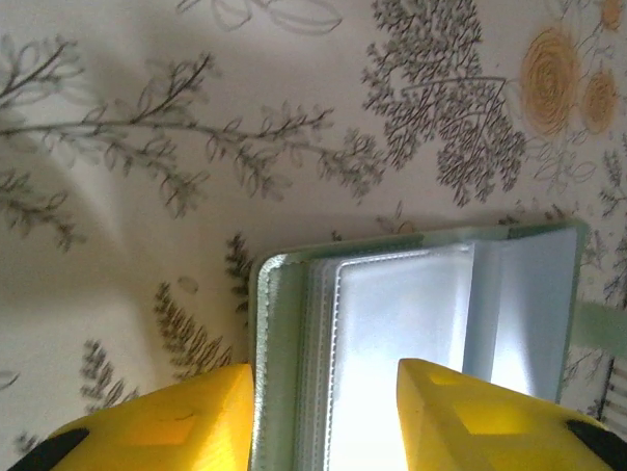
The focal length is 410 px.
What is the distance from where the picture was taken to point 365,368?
0.376 feet

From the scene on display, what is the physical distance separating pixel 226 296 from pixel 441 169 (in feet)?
0.261

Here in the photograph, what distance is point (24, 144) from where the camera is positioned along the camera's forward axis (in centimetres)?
7.3

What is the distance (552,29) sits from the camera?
0.496ft

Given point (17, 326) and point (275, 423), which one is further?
point (275, 423)

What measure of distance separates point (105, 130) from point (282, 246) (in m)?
0.048

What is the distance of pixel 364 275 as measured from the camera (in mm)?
109

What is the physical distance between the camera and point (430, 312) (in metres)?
0.128

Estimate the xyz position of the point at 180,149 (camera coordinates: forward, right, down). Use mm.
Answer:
(88, -29, -19)

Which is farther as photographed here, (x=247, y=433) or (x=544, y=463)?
(x=247, y=433)

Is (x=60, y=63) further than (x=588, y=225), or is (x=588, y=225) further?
(x=588, y=225)

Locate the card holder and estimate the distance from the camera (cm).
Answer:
(398,295), 11.8 cm

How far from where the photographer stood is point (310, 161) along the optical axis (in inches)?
4.14

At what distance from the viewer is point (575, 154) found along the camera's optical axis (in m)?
0.174

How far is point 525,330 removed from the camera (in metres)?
0.155

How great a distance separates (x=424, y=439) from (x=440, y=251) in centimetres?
6.7

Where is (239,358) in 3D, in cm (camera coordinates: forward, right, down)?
(10.3, -1.9, 3.1)

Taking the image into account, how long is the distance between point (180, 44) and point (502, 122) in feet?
0.371
